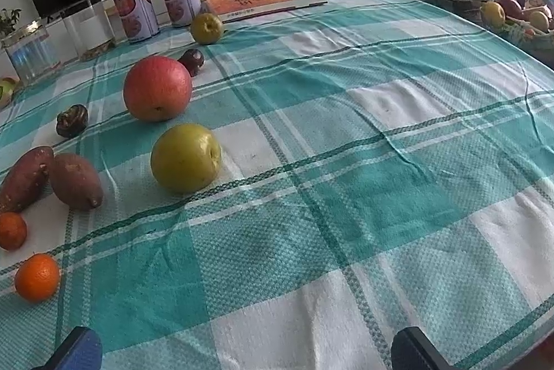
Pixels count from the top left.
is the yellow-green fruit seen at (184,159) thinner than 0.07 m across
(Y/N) Y
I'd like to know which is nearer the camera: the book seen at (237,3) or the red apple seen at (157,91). For the book seen at (237,3) versus the red apple seen at (157,91), closer to the camera is the red apple.
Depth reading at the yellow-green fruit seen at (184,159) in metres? The yellow-green fruit seen at (184,159) sits 0.218 m from the camera.
